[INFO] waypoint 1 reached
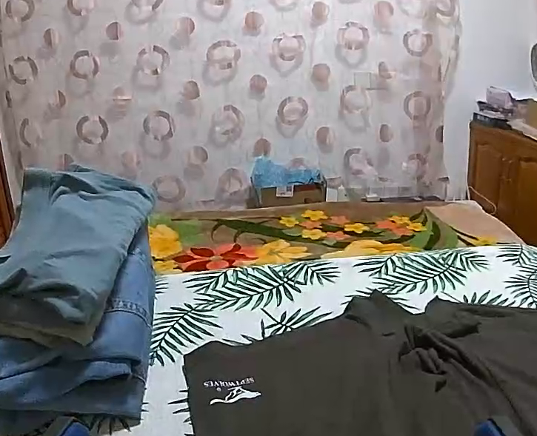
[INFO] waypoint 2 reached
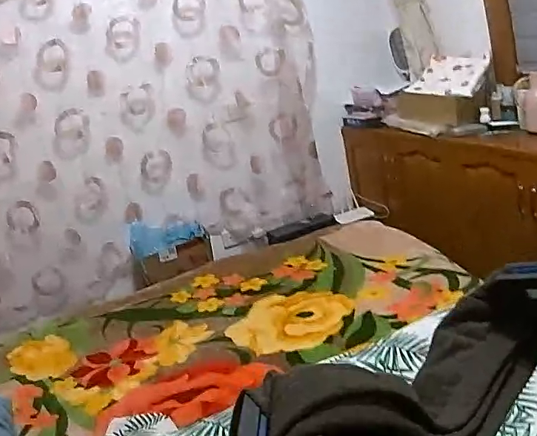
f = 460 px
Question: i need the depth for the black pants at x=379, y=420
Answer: ~0.10 m.

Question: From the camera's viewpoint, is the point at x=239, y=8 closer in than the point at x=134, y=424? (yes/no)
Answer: No.

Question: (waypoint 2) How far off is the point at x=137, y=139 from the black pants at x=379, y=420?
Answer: ~1.97 m.

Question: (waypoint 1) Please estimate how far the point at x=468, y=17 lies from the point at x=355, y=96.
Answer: ~0.77 m.

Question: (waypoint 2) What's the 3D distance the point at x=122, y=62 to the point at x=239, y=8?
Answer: ~0.59 m.

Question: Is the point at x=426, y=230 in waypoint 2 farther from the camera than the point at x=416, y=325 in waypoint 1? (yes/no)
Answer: Yes.

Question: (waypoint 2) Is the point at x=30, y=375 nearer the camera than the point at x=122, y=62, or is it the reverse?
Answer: The point at x=30, y=375.

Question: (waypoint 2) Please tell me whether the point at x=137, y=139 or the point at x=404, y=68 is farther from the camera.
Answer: The point at x=404, y=68.

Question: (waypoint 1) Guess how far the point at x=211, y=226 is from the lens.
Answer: ~1.46 m.

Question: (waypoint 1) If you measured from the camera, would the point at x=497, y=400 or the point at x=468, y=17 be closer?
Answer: The point at x=497, y=400.

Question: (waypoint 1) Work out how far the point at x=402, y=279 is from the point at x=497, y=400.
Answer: ~0.22 m.

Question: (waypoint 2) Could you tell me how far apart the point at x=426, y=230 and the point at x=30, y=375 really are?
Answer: ~1.63 m.

